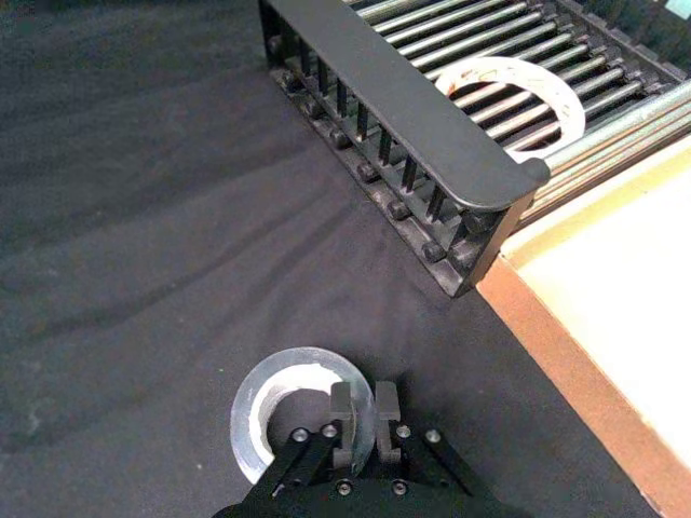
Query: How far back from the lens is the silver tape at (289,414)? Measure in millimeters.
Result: Approx. 191 mm
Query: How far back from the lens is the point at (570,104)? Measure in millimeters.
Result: Approx. 264 mm
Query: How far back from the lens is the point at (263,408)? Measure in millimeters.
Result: Approx. 182 mm
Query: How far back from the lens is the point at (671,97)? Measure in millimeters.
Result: Approx. 186 mm
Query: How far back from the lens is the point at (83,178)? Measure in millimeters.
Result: Approx. 263 mm
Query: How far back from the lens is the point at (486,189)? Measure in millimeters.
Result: Approx. 147 mm
